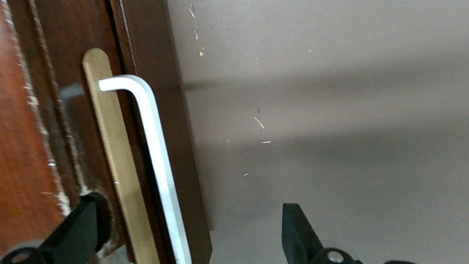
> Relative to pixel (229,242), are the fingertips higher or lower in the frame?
Higher
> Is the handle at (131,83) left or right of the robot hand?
Left
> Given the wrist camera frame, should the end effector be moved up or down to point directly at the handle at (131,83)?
Up
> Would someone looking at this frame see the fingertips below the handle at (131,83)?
Yes
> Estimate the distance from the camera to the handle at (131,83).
Approx. 20.0cm
